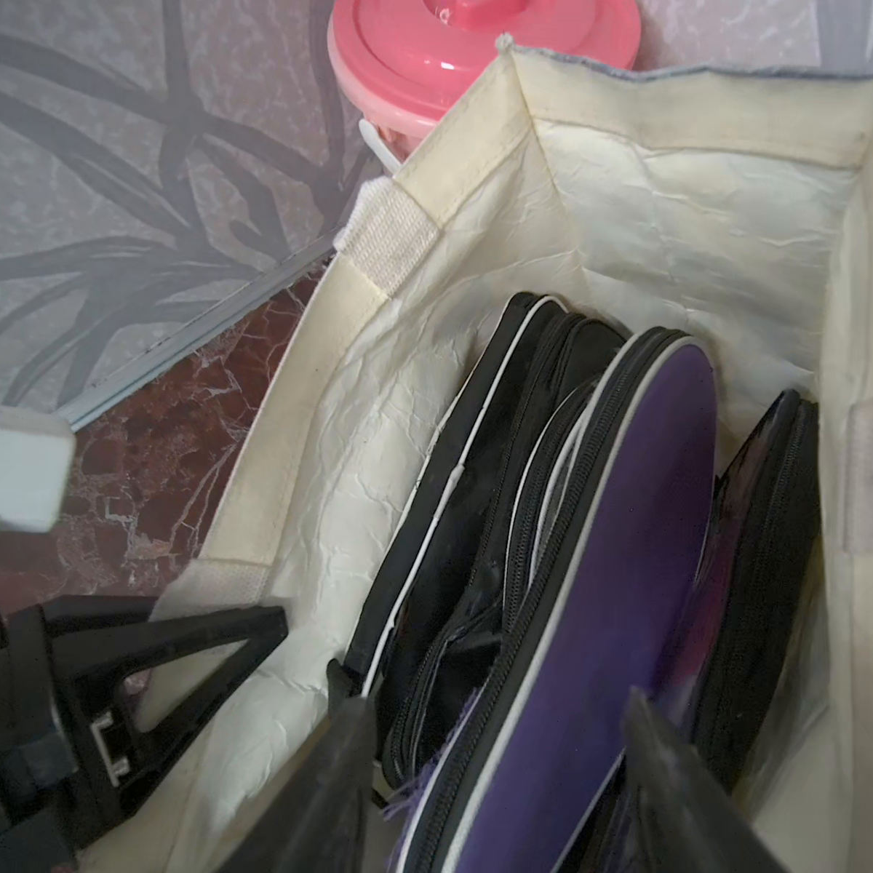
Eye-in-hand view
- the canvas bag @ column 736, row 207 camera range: 187 millimetres
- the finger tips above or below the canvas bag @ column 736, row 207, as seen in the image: below
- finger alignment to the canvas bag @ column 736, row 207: 90 millimetres right, then 78 millimetres up
